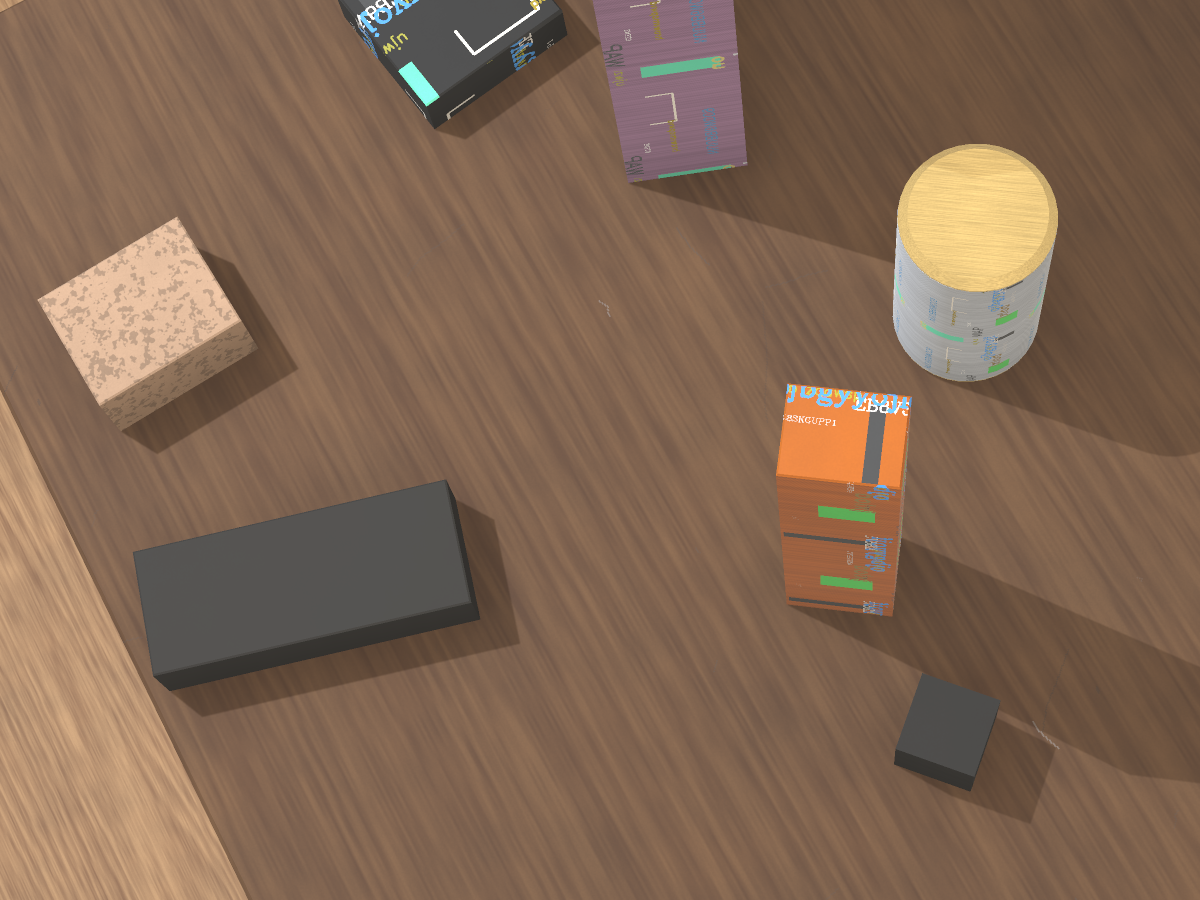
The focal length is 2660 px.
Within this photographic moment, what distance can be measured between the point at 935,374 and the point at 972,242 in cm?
11.8

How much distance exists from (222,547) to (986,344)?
0.35 m

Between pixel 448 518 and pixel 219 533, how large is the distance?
0.336ft

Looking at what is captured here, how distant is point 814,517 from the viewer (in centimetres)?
104.1

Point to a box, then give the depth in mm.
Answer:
[305, 586], 1170 mm

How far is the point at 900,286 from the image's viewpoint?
1.15 metres

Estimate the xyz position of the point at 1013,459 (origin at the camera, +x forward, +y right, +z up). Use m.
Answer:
(1.192, 0.185, -0.004)

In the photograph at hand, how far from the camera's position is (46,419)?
1.24 meters

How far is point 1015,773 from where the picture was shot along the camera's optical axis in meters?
1.15

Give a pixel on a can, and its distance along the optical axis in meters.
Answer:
(972, 261), 1.092 meters

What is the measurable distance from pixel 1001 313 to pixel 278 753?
1.217ft

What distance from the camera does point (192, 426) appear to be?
1231 mm

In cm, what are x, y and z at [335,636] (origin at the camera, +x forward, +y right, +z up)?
(116.6, -11.6, -8.2)

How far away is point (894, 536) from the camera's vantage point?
1051mm

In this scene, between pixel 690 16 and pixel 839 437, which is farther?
pixel 690 16

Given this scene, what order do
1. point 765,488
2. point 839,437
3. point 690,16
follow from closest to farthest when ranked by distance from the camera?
point 839,437, point 690,16, point 765,488

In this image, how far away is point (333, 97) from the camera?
1.28 meters

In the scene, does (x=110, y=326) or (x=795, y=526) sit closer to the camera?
(x=795, y=526)

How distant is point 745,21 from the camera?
1.27 metres
